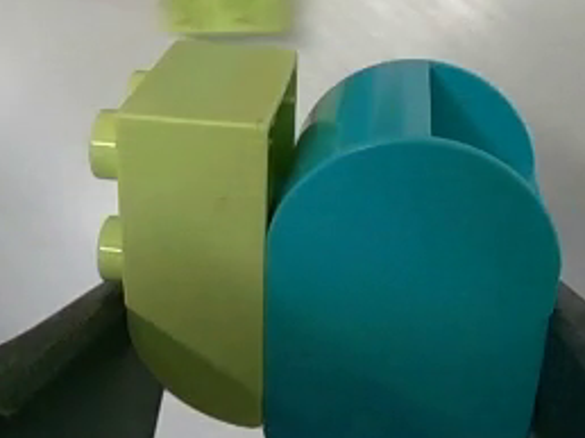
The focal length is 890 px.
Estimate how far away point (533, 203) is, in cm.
10.5
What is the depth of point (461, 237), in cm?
10.7
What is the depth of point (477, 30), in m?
0.244
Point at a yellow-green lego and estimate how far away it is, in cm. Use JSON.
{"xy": [196, 148], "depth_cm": 10.5}
